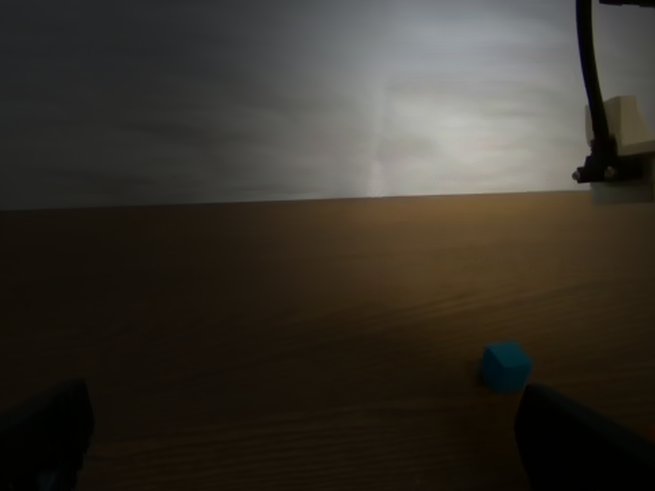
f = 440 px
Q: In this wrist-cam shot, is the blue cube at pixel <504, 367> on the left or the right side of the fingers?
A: Right.
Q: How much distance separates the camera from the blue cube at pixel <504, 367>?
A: About 33.5 cm.
